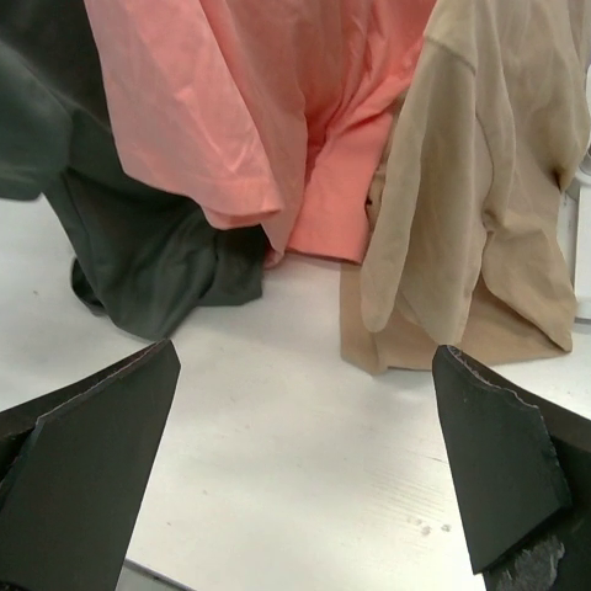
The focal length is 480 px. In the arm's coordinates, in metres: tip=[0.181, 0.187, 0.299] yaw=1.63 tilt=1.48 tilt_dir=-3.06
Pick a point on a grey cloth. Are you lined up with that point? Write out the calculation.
Grey cloth: pixel (19, 107)
Going straight down, the gripper lands at: (382, 521)
Gap right in the picture ≈ -0.220 m
Gap up in the picture ≈ 0.229 m
Picture right, in the arm's axes = (cos(yaw), sin(yaw)) = (cos(1.63), sin(1.63)) = (-0.059, 0.998)
Picture up, in the arm's axes = (-sin(yaw), cos(yaw)) = (-0.998, -0.059)
Move = gap right × picture right + gap up × picture up = -0.220 × (-0.059, 0.998) + 0.229 × (-0.998, -0.059) = (-0.216, -0.233) m
New position = tip + move = (0.181, 0.187) + (-0.216, -0.233) = (-0.035, -0.046) m
Length of the move = √((-0.216)² + (-0.233)²) = 0.318 m
Lined up (within 0.02 m)? 0.318 ≥ 0.02, so no
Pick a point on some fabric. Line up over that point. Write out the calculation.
Fabric: pixel (464, 270)
Going straight down, the gripper lands at: (382, 521)
Gap right in the picture ≈ 0.075 m
Gap up in the picture ≈ 0.125 m
Picture right, in the arm's axes = (cos(yaw), sin(yaw)) = (cos(1.63), sin(1.63)) = (-0.059, 0.998)
Picture up, in the arm's axes = (-sin(yaw), cos(yaw)) = (-0.998, -0.059)
Move = gap right × picture right + gap up × picture up = 0.075 × (-0.059, 0.998) + 0.125 × (-0.998, -0.059) = (-0.129, 0.067) m
New position = tip + move = (0.181, 0.187) + (-0.129, 0.067) = (0.052, 0.254) m
Length of the move = √((-0.129)² + 0.067²) = 0.145 m
Lined up before the move (within 0.02 m)? 0.145 ≥ 0.02, so no
